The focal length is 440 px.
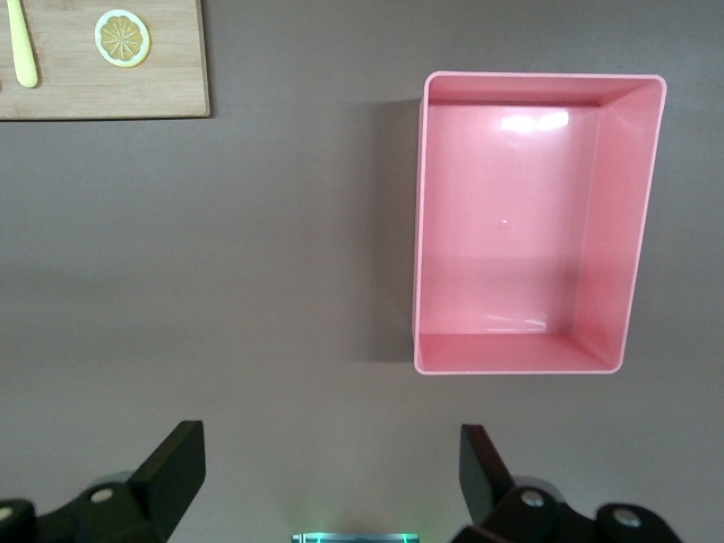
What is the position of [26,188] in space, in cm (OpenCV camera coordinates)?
(-42.0, -10.6, 53.9)

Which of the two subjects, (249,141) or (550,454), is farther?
(550,454)

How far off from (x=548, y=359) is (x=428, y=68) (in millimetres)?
377

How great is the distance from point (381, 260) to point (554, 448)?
383mm

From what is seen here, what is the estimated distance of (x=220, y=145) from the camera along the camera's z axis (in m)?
0.532

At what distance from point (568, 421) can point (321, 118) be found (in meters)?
0.540

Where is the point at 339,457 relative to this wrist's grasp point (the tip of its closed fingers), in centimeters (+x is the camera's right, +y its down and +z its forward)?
(-2.6, 21.0, 47.4)

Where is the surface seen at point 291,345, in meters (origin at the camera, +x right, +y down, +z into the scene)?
(-0.100, 0.098, 0.595)

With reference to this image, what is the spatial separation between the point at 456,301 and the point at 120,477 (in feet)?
1.814

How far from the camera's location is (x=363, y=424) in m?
0.626

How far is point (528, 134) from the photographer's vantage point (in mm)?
535

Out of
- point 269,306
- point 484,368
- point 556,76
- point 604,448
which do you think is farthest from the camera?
point 604,448

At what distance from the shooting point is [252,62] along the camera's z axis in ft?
1.674

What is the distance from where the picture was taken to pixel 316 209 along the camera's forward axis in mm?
553

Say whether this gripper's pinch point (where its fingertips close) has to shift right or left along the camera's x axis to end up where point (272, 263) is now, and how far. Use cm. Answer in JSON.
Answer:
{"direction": "left", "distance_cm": 10.9}

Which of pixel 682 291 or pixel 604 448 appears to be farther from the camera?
pixel 604 448

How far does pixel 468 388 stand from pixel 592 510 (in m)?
0.293

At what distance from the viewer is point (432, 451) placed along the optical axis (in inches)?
25.13

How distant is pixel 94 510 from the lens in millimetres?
99

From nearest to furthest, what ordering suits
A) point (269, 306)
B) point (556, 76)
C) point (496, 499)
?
point (496, 499) < point (556, 76) < point (269, 306)

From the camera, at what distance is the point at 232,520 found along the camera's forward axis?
662 millimetres

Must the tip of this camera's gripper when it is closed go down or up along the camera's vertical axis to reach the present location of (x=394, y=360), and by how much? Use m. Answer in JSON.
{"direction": "down", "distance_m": 0.060}

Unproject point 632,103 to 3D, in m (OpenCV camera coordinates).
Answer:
(0.293, -0.186, 0.474)

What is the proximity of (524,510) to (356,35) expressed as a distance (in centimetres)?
52.6

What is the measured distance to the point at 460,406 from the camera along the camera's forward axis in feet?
2.038

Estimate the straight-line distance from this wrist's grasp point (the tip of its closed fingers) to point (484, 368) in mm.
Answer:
374
